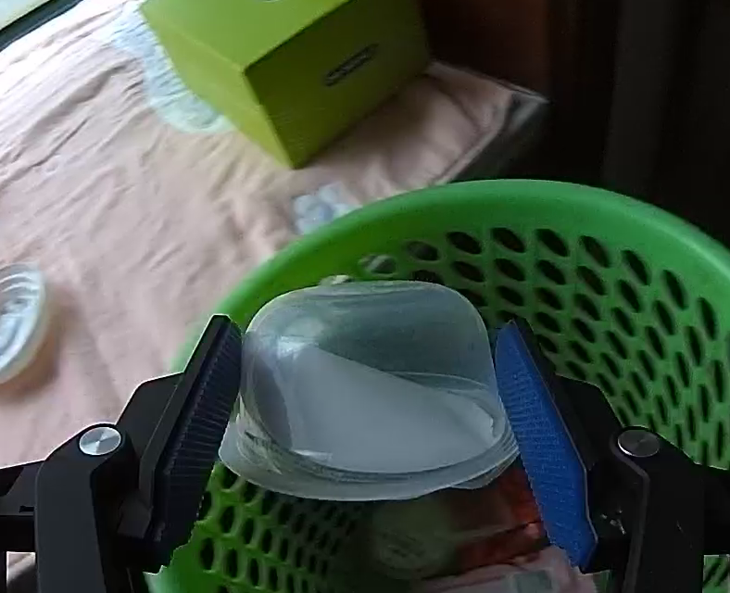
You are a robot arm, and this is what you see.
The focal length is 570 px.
Pixel column 362, row 484 is how far from the camera? -> 124 mm
What is the direct line distance between pixel column 358, row 167 and pixel column 47, row 65? -> 496 mm
How far off is pixel column 692, row 506 from whoever took this picture? -> 66 mm
